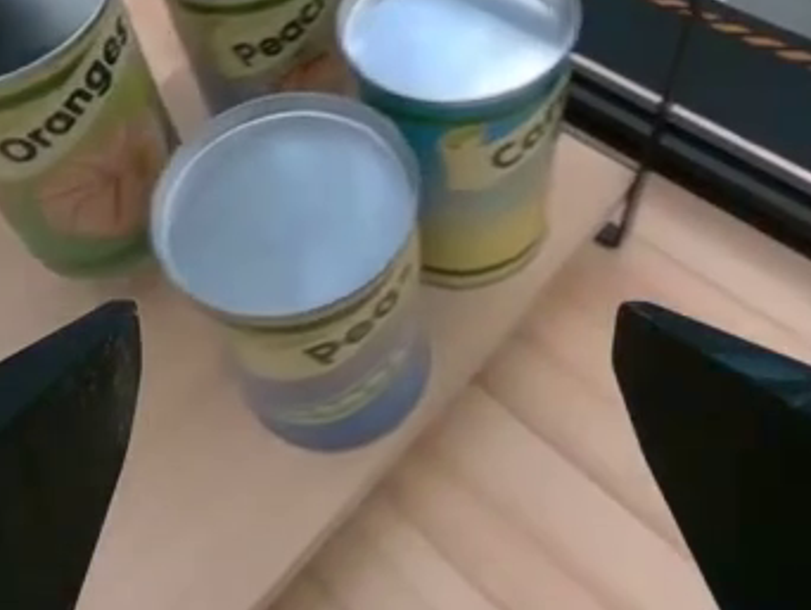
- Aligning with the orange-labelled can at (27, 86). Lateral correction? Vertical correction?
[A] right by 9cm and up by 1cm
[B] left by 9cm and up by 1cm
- B
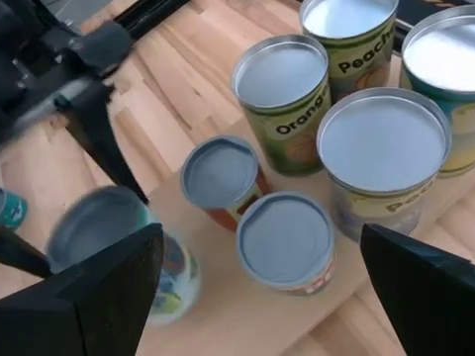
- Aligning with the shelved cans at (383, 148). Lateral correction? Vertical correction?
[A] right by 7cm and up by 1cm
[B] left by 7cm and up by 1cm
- A
